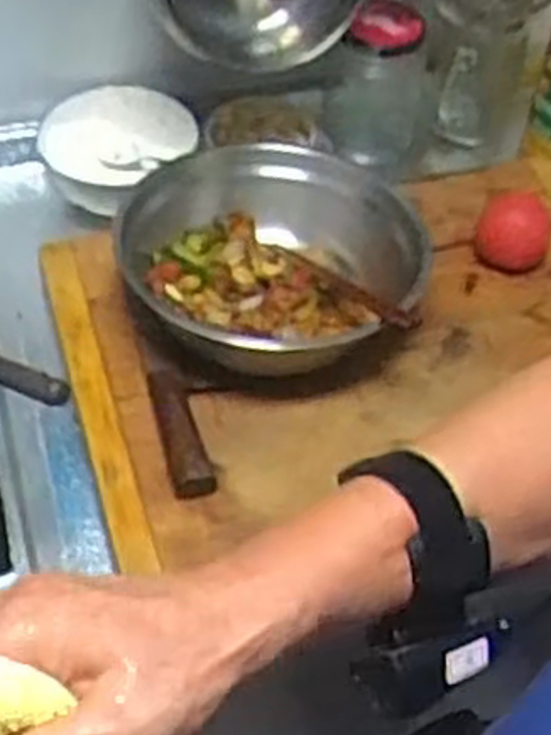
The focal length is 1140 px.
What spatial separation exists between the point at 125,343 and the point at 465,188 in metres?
0.349

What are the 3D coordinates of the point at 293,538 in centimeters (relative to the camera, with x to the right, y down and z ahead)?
(0.7, 6.7, 44.8)

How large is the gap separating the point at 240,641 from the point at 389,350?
1.856ft

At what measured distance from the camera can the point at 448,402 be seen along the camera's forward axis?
927 mm

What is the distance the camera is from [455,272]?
1.018 meters

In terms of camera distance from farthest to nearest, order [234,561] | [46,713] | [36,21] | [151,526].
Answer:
[36,21] → [151,526] → [234,561] → [46,713]

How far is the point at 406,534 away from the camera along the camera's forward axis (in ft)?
1.474

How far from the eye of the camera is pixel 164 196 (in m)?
0.986

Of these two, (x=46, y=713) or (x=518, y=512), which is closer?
(x=46, y=713)

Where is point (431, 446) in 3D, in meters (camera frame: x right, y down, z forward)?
(0.063, 0.033, 0.472)

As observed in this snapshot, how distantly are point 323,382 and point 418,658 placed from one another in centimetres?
46.9

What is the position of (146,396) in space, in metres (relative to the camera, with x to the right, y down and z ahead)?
(-0.105, 0.024, 0.934)

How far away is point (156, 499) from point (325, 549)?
43.9 centimetres

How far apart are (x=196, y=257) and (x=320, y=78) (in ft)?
0.914

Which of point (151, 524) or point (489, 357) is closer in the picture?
point (151, 524)

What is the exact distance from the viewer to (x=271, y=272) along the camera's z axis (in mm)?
987

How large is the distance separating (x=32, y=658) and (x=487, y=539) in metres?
0.194

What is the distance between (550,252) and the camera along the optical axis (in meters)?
1.041

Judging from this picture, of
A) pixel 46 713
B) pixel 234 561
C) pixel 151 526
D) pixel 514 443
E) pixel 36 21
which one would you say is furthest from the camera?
pixel 36 21

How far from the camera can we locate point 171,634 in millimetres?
398

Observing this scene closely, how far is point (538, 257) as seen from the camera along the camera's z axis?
1036 millimetres

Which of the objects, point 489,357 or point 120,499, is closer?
point 120,499

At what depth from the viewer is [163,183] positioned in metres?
0.982
